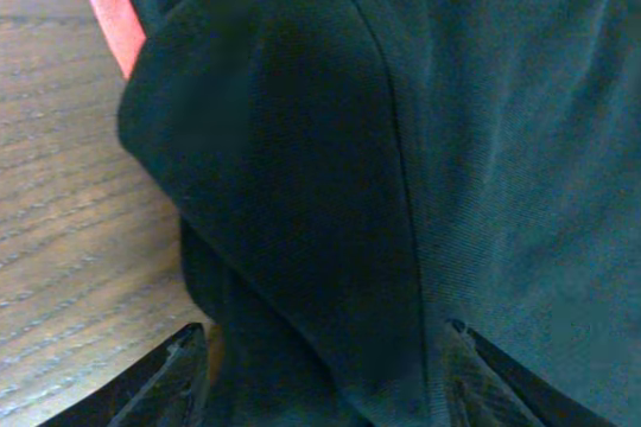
The left/right displacement of the black fabric seen at x=412, y=158 relative to the tool tip is 2.6 cm to the right.
To point straight at the black fabric seen at x=412, y=158, the robot's hand shifts in its camera picture up.
Along the tool axis, the black fabric seen at x=412, y=158 sits beyond the tool tip by 3.3 cm.
